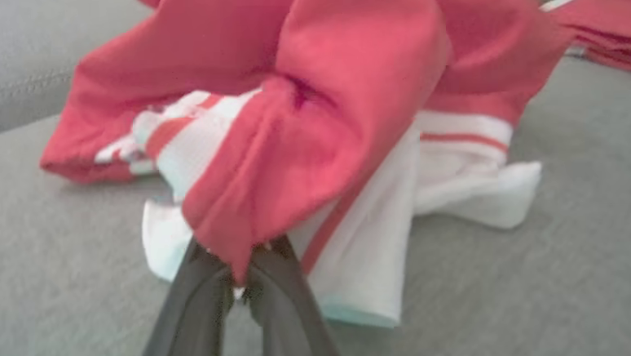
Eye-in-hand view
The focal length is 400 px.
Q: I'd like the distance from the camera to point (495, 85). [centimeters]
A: 16.7 cm or so.
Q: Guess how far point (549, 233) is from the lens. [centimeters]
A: Roughly 14.9 cm from the viewpoint.
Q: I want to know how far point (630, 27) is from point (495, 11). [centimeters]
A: That's roughly 19.9 cm.
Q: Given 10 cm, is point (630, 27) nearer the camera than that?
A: nope
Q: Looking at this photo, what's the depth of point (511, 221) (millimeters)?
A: Looks like 145 mm.
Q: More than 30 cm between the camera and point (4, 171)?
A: nope
